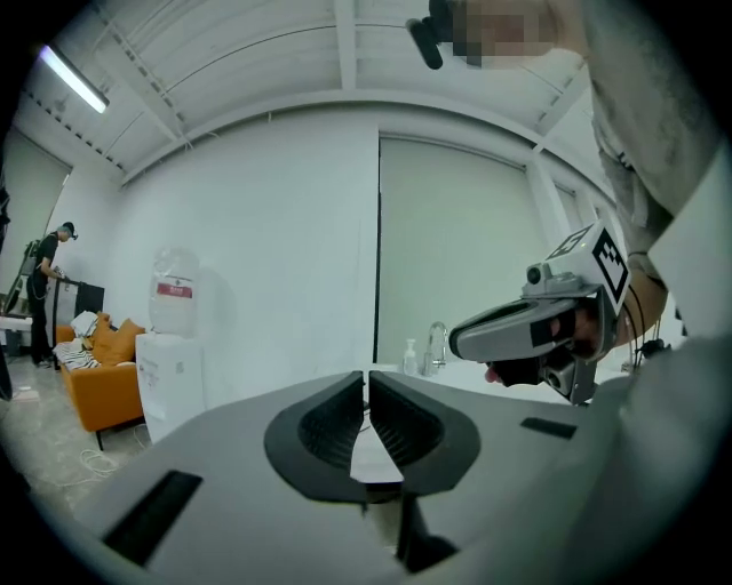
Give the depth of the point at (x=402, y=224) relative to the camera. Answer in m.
1.031

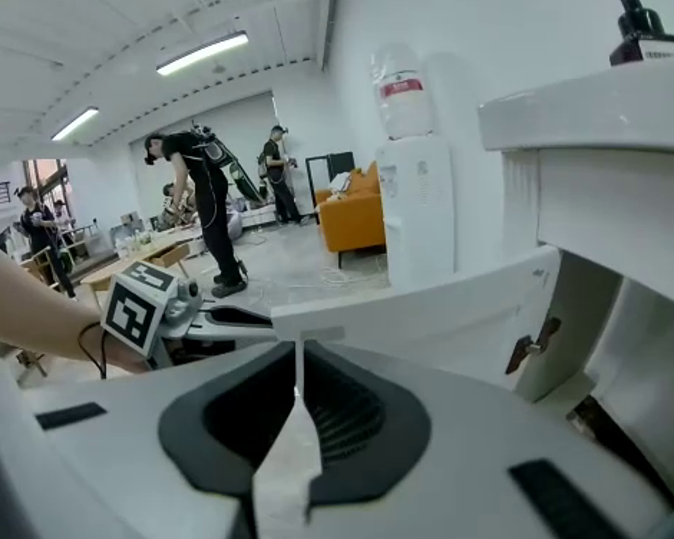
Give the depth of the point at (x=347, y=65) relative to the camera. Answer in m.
1.791

